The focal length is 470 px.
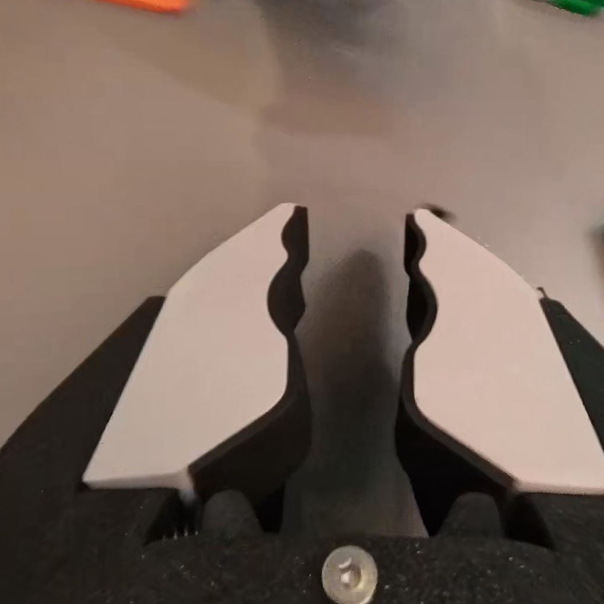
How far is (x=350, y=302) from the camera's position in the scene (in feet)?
0.516

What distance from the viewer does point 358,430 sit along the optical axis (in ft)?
0.491

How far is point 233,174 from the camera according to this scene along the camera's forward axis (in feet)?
0.556

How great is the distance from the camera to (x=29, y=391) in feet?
0.524

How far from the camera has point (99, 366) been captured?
8.4 centimetres

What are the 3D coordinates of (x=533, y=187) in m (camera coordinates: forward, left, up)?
(0.160, -0.086, 0.042)

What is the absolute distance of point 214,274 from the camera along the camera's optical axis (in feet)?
0.332

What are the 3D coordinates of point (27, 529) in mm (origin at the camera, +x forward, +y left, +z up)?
(64, 32, -26)

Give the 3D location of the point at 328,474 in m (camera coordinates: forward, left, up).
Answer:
(0.148, -0.010, -0.050)

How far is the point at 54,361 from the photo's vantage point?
6.34 inches

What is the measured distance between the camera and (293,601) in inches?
2.03

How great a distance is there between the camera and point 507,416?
0.230 feet

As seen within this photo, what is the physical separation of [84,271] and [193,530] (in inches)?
4.61
